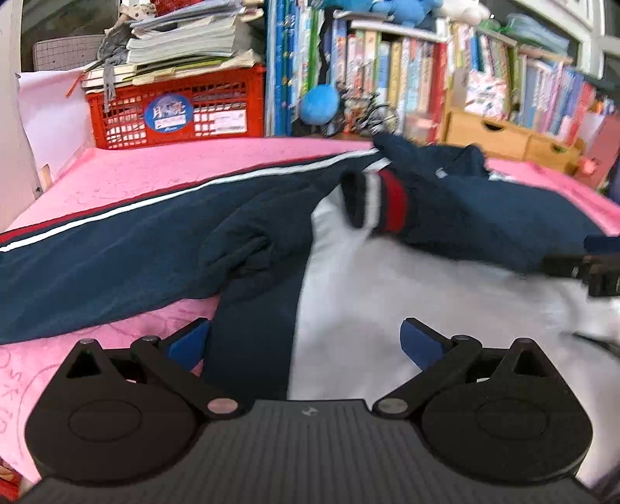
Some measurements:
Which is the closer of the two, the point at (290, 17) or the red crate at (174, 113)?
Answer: the point at (290, 17)
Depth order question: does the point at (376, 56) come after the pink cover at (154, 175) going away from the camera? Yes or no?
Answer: yes
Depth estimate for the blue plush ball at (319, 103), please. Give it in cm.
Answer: approximately 45.4 cm
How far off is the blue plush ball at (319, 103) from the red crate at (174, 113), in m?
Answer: approximately 0.268 m
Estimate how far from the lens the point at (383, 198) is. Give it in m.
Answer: approximately 0.217 m
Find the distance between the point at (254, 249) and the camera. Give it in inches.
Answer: approximately 7.0 in
